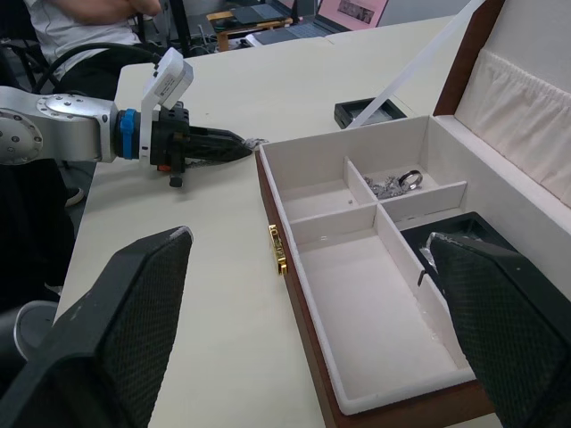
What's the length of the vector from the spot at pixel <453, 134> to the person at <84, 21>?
134.6 centimetres.

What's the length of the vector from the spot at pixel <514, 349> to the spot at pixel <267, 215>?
25.4 centimetres.

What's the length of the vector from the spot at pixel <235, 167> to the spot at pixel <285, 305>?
18.7 centimetres.

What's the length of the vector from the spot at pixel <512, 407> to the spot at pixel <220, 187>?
32.1 centimetres.

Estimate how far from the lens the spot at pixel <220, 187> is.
36.3 centimetres.

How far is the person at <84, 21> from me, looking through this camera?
118.3 centimetres.

